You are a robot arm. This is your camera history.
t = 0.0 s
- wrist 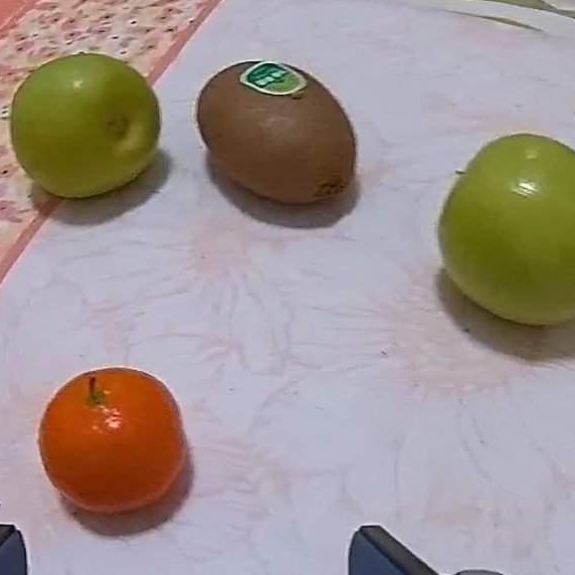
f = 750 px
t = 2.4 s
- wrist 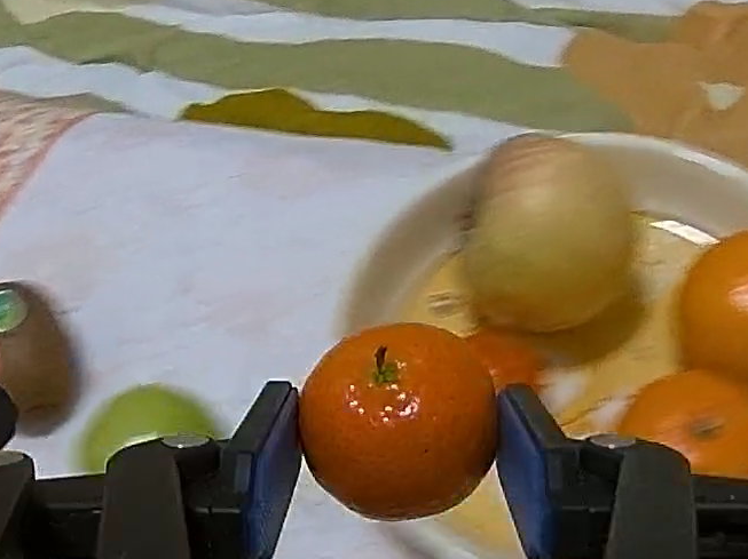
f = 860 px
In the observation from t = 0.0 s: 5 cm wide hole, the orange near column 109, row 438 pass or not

Yep.

